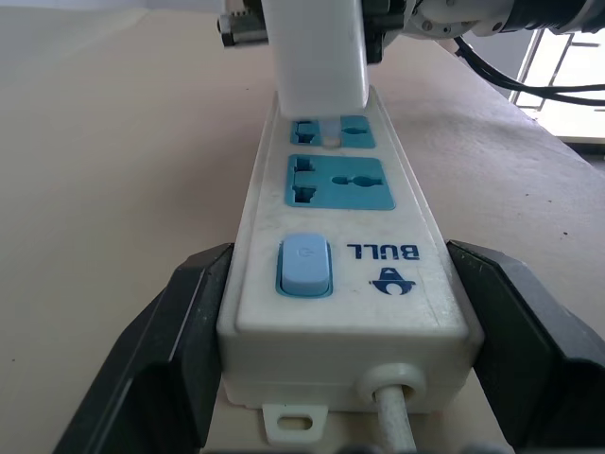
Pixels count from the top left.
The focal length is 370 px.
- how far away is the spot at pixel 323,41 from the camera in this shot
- 9.1 cm.
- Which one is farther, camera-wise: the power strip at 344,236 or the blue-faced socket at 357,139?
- The blue-faced socket.
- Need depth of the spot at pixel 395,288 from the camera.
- 8.6 cm.
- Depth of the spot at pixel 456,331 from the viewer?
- 7.6 cm.
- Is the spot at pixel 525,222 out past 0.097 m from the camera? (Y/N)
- Y.
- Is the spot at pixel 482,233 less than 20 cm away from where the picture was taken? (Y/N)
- Y.
